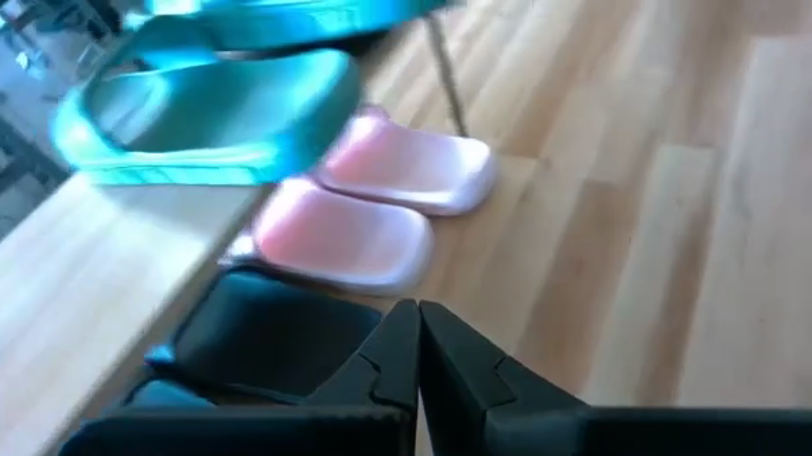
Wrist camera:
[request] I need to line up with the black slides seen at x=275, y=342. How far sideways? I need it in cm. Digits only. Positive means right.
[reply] -9.3
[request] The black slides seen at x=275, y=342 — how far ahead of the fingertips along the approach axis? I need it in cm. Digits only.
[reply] 18.5
